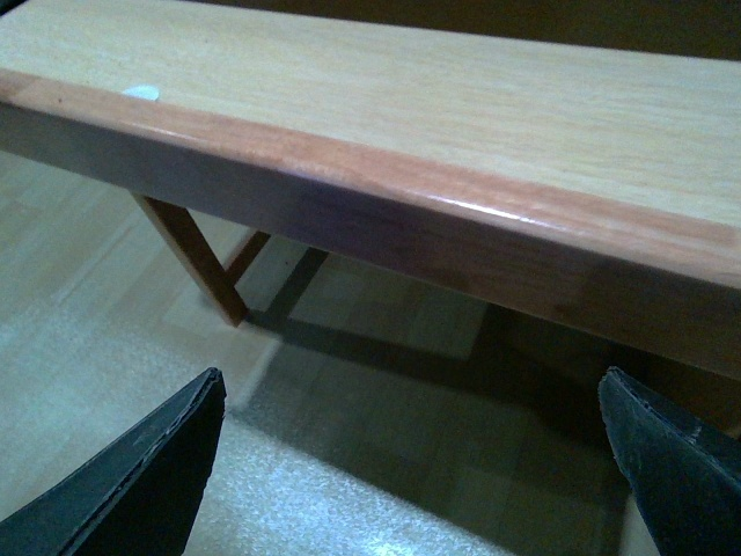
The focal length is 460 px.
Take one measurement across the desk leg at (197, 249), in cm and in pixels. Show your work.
Actual size ≈ 5.5 cm
Opposite edges: (181, 262), (207, 243)
Size in pixels = √((207 - 181)² + (262 - 243)²) = 32 px
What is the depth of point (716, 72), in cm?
19.7
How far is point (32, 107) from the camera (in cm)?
21.5
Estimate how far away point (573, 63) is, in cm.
21.1
